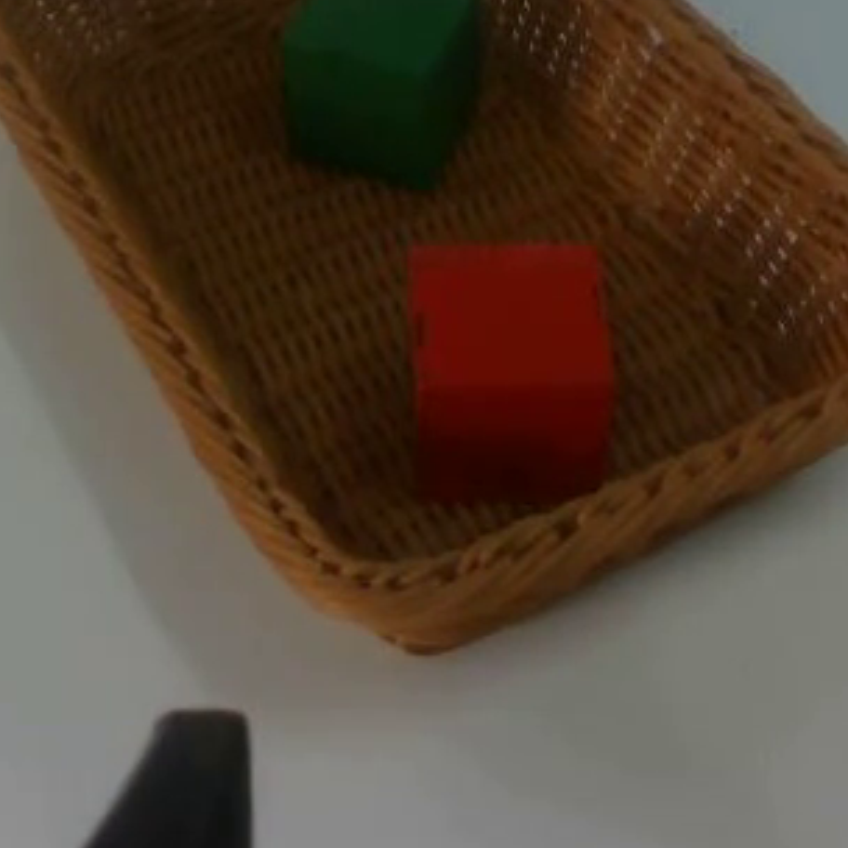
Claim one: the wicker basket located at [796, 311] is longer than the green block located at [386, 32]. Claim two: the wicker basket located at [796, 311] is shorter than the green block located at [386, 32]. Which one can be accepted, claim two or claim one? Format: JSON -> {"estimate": "claim one"}
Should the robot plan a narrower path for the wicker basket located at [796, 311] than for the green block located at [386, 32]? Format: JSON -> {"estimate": "no"}
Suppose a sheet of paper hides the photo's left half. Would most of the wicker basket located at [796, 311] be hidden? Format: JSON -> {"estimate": "no"}
